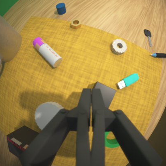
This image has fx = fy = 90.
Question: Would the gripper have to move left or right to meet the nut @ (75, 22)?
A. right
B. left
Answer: B. left

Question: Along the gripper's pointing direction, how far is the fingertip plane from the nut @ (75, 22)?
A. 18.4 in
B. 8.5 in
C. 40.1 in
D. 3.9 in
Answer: D. 3.9 in

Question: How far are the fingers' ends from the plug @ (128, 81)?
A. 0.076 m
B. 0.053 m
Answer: A. 0.076 m

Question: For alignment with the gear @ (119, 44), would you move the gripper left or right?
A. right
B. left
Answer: A. right

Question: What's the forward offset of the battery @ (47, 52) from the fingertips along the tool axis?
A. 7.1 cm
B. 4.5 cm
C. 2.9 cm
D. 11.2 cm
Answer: B. 4.5 cm

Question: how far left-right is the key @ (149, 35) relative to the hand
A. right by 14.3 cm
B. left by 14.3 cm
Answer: A. right by 14.3 cm

